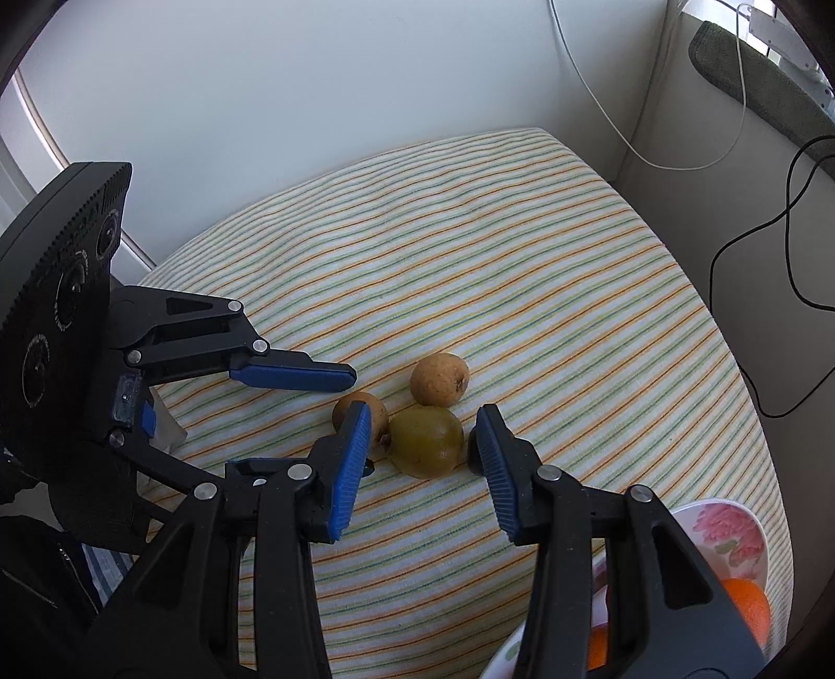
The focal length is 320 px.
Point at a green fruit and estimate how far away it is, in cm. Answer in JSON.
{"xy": [427, 437], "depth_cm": 11.8}
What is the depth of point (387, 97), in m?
0.210
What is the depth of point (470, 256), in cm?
18.4
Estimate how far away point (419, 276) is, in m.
0.180
